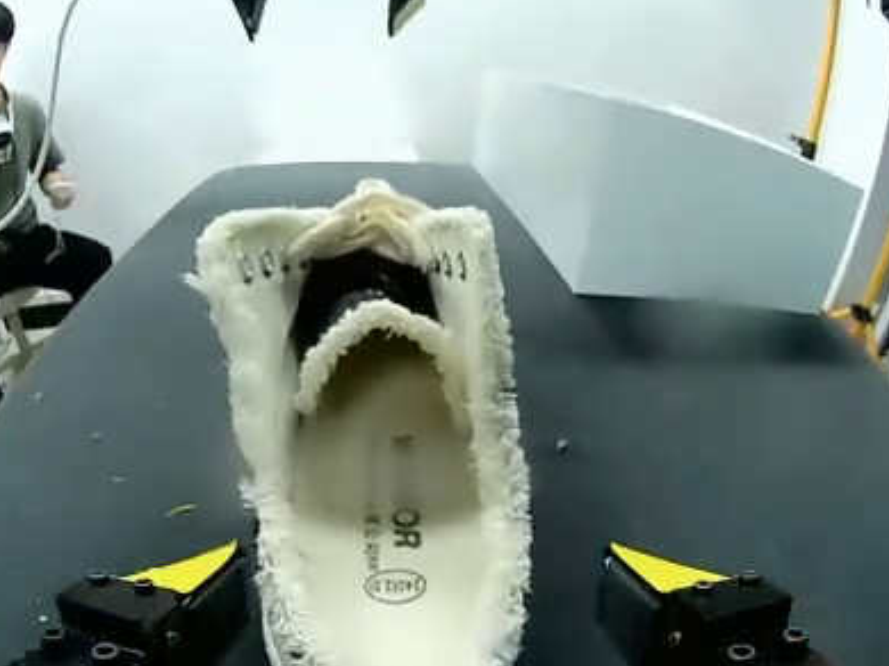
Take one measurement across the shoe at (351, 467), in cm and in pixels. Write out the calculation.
True size ≈ 7.5 cm
Opposite edges: (243, 490), (517, 433)
Size in pixels = √((517 − 243)² + (490 − 433)²) = 280 px
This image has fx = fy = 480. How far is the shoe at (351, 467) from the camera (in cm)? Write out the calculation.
Depth = focal length × true size / size in pixels = 480 × 7.5 / 280 = 12.9 cm
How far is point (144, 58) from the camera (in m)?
1.06
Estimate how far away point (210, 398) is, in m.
0.22
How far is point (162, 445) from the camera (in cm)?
19.2
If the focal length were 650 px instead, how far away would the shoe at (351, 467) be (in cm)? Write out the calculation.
Depth = focal length × true size / size in pixels = 650 × 7.5 / 280 = 17.4 cm
